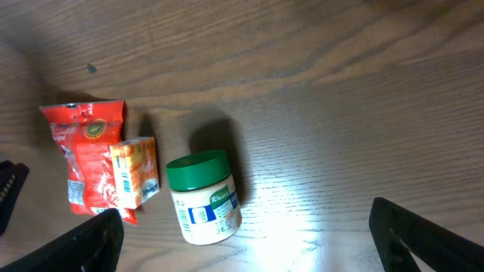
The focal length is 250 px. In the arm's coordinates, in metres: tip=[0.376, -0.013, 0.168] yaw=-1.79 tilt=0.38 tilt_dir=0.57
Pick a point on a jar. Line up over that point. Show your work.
Jar: pixel (199, 174)
Spot straight below the gripper: (285, 141)
Gap right in the image ~ -0.074 m
Gap up in the image ~ -0.024 m
Image right, in the arm's axes = (cos(yaw), sin(yaw)) = (cos(-1.79), sin(-1.79)) = (-0.217, -0.976)
Image up, in the arm's axes = (-sin(yaw), cos(yaw)) = (0.976, -0.217)
Move = gap right * image right + gap up * image up = -0.074 * (-0.217, -0.976) + (-0.024) * (0.976, -0.217) = (-0.007, 0.077) m
Goal = tip + move = (0.376, -0.013) + (-0.007, 0.077) = (0.369, 0.064) m
Distance to move = sqrt((-0.007)**2 + 0.077**2) = 0.077 m
Lined up to begin with (within 0.02 m)? 0.077 >= 0.02, so no
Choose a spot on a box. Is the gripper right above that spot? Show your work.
Box: pixel (133, 152)
Spot straight below the gripper: (285, 141)
Gap right in the image ~ -0.165 m
Gap up in the image ~ -0.014 m
Image right, in the arm's axes = (cos(yaw), sin(yaw)) = (cos(-1.79), sin(-1.79)) = (-0.217, -0.976)
Image up, in the arm's axes = (-sin(yaw), cos(yaw)) = (0.976, -0.217)
Move = gap right * image right + gap up * image up = -0.165 * (-0.217, -0.976) + (-0.014) * (0.976, -0.217) = (0.022, 0.164) m
Goal = tip + move = (0.376, -0.013) + (0.022, 0.164) = (0.398, 0.151) m
Distance to move = sqrt(0.022**2 + 0.164**2) = 0.165 m
Lined up (within 0.02 m)? 0.165 >= 0.02, so no
